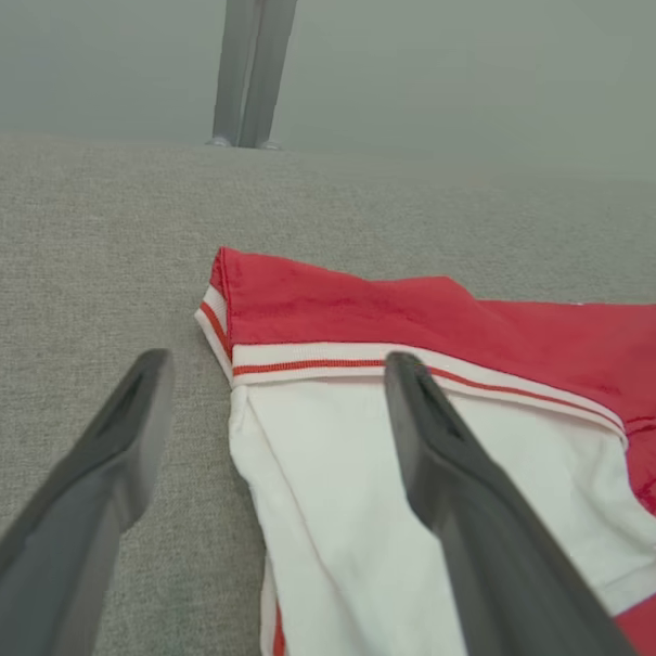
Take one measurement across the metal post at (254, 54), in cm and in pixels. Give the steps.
True span ≈ 7.8 cm
Endpoints: (220, 51), (285, 58)
Span in pixels = √((285 - 220)² + (58 - 51)²) = 65 px
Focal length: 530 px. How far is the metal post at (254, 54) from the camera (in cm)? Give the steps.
Distance from the camera = focal length · true span / span in pixels = 530 · 7.8 / 65 = 63.6 cm
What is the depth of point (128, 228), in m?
0.28
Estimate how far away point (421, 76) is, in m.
0.68
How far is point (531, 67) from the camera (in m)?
0.70
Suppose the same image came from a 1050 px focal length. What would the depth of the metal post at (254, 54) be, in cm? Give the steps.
Distance from the camera = focal length · true span / span in pixels = 1050 · 7.8 / 65 = 126.0 cm
